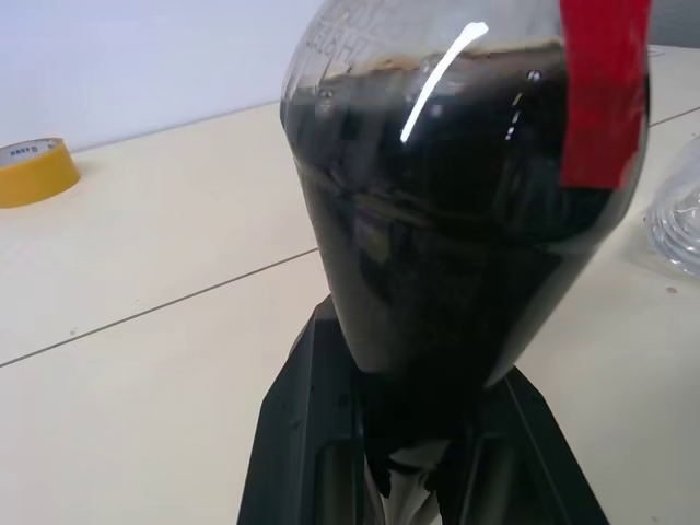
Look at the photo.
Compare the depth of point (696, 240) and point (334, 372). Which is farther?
Point (696, 240) is the more distant one.
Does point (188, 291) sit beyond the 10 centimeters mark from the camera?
Yes
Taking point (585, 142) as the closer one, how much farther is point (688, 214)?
Just about 18.8 centimeters.
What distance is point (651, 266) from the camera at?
23.7 centimeters from the camera.
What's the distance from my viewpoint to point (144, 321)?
Around 24.7 centimeters.
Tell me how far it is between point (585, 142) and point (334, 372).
Looks like 4.6 centimeters.
